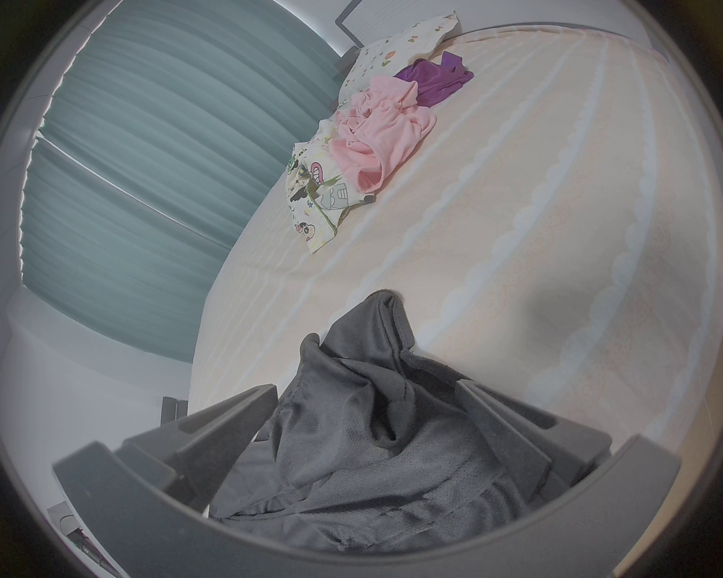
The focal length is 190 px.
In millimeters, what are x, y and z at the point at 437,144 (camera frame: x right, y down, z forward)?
(97, -185, 205)

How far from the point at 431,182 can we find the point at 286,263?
0.27 metres

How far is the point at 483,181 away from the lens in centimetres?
14.6

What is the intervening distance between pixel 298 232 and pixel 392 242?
0.23 m

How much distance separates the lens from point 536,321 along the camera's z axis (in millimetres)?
90

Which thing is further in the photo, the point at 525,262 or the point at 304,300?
the point at 304,300

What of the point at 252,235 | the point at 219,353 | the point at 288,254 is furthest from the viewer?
the point at 252,235

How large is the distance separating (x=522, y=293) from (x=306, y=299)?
230 mm

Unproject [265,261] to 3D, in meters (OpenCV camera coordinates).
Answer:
(-0.233, -0.066, 0.440)

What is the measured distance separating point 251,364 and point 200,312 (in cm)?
199.7

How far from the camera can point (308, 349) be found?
16.9 centimetres

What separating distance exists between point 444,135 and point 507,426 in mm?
300

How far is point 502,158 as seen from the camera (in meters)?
0.14

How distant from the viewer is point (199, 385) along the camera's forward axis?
0.55 metres

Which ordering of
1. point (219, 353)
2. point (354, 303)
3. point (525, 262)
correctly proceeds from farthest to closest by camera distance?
point (219, 353) > point (354, 303) > point (525, 262)

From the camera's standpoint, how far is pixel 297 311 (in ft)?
0.84

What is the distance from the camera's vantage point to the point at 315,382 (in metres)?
0.16

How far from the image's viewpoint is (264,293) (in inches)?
14.12

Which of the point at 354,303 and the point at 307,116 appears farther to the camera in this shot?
the point at 307,116

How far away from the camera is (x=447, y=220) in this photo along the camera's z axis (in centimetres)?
15.8

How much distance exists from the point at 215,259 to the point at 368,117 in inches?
68.42

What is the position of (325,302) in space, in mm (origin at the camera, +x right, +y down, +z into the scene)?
(-42, 15, 223)

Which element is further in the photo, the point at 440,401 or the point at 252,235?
the point at 252,235
